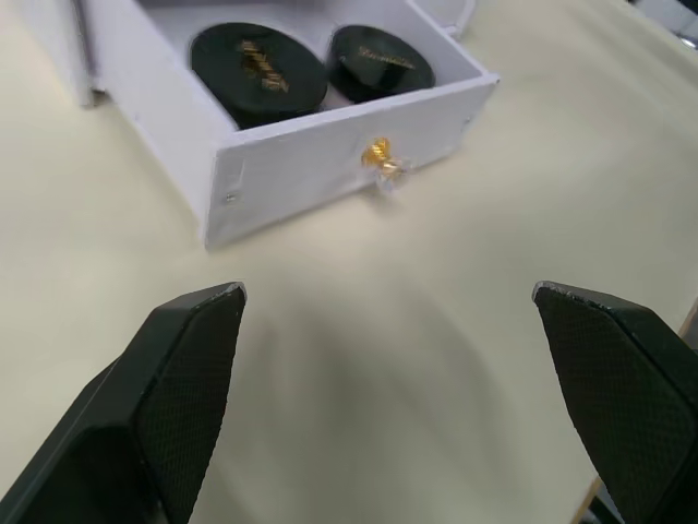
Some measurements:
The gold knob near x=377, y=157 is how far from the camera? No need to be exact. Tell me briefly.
The depth of the gold knob near x=377, y=157 is 17 cm.
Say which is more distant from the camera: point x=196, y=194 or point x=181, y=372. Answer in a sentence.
Ranking point x=196, y=194 and point x=181, y=372 by depth, the farther comes out as point x=196, y=194.
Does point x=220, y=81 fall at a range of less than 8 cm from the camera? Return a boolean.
false
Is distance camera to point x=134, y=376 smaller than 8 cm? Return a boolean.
true
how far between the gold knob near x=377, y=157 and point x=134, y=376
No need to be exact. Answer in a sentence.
In the real scene, the gold knob near x=377, y=157 and point x=134, y=376 are separated by 13 cm, point to point.
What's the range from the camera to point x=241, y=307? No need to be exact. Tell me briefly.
The z-distance from the camera to point x=241, y=307 is 10 cm.
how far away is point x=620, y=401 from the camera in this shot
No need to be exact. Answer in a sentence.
By my estimate, point x=620, y=401 is 7 cm from the camera.
